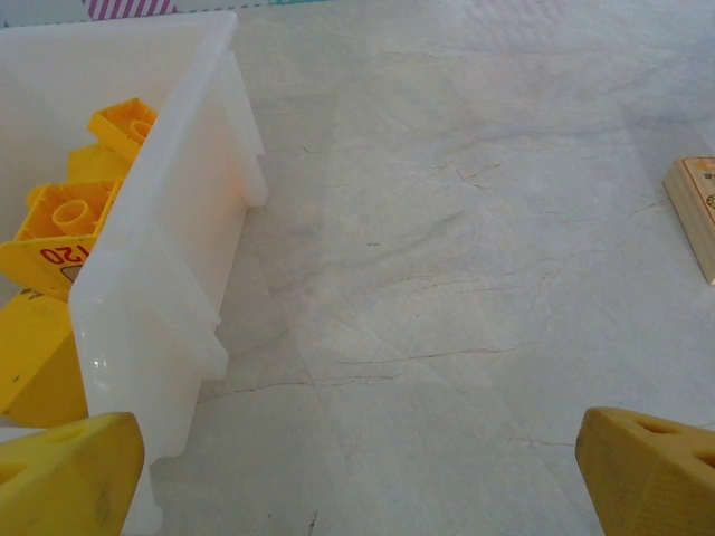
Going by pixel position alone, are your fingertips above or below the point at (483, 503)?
above
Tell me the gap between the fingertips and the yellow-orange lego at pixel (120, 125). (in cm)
16.6 centimeters
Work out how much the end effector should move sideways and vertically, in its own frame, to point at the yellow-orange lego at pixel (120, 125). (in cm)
left 10.0 centimeters, up 4.6 centimeters
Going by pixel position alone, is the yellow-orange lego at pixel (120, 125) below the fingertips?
no
